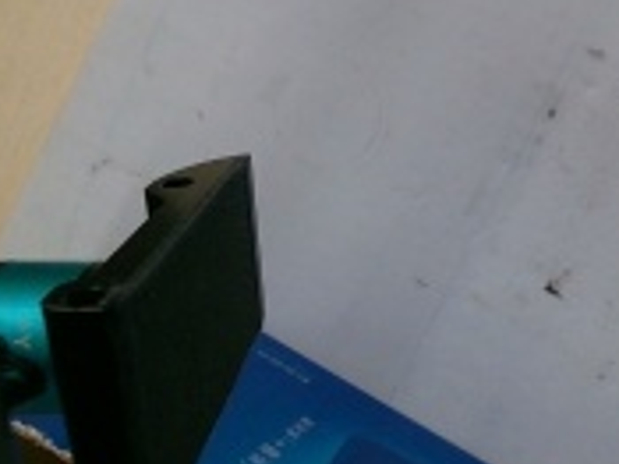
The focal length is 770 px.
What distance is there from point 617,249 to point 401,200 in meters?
0.10

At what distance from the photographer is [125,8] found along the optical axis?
0.39 m

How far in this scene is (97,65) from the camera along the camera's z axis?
1.287ft

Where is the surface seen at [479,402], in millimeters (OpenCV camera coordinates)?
(76, 75, 337)

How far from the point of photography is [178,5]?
1.233 ft

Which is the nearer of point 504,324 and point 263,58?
point 504,324

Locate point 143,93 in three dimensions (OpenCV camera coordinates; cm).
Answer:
(-7.7, -6.6, 38.5)

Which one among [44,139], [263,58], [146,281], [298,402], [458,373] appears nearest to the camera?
[146,281]

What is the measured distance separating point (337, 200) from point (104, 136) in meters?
0.12

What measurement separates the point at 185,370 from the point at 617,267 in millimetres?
267

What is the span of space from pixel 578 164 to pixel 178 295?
0.27 metres

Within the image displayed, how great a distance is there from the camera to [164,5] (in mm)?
378

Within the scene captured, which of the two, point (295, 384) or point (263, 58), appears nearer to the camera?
point (295, 384)

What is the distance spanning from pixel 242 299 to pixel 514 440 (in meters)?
0.26

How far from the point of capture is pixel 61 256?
1.328ft

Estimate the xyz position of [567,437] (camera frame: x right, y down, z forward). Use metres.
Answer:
(0.112, 0.090, 0.324)

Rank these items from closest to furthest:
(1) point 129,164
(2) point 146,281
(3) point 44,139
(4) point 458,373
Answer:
1. (2) point 146,281
2. (4) point 458,373
3. (1) point 129,164
4. (3) point 44,139

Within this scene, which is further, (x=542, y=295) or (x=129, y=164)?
(x=129, y=164)

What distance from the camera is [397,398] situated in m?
0.35

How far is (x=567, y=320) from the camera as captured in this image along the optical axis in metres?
0.32

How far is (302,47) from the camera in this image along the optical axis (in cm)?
35.6

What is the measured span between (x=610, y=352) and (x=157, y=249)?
0.911ft

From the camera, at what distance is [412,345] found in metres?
0.35
